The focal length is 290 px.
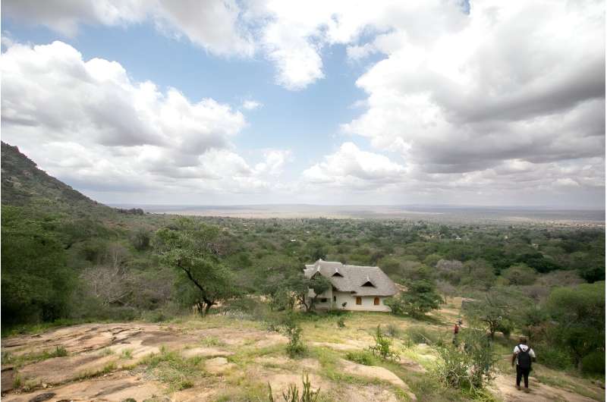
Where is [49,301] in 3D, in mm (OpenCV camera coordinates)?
(-11670, 4623, 13273)

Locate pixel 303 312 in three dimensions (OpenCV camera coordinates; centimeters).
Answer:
(-4, 1091, 2833)

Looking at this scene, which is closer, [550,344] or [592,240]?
[550,344]

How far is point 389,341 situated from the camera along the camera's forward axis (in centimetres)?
1032

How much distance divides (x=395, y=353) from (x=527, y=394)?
12.6 ft

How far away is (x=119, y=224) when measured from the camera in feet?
176

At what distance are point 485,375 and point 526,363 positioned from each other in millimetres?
1377

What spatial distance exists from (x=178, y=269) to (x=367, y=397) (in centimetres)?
1430

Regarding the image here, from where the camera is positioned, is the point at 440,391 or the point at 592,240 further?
the point at 592,240

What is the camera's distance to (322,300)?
29953 mm

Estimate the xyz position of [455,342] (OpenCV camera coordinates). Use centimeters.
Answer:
(565, 526, 1073)

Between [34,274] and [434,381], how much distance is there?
1607 cm

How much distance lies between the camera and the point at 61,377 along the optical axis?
22.1 feet

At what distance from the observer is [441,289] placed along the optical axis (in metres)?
39.3

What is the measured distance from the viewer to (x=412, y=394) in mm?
6930

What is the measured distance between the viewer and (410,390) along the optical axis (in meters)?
7.14

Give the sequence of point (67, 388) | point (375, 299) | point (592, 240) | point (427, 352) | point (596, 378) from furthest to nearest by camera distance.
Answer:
1. point (592, 240)
2. point (375, 299)
3. point (596, 378)
4. point (427, 352)
5. point (67, 388)

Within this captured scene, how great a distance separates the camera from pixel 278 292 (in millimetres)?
24922

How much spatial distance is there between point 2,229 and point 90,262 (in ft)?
65.1

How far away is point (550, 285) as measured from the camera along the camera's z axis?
37156 millimetres

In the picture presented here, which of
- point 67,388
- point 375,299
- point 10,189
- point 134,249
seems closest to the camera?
point 67,388

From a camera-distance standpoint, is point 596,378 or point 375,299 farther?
point 375,299

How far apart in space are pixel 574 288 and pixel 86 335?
34.0 meters
